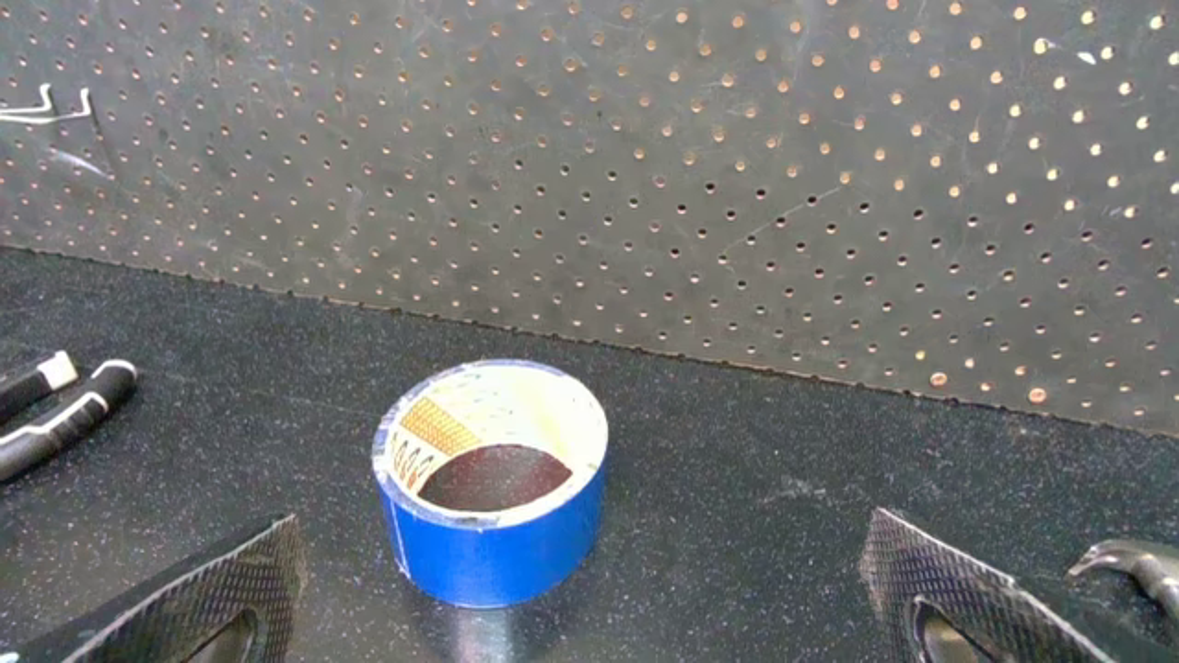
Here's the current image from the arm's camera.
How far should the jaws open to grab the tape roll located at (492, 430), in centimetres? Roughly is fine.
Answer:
8 centimetres
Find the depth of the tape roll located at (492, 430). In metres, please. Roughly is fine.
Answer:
0.28 metres
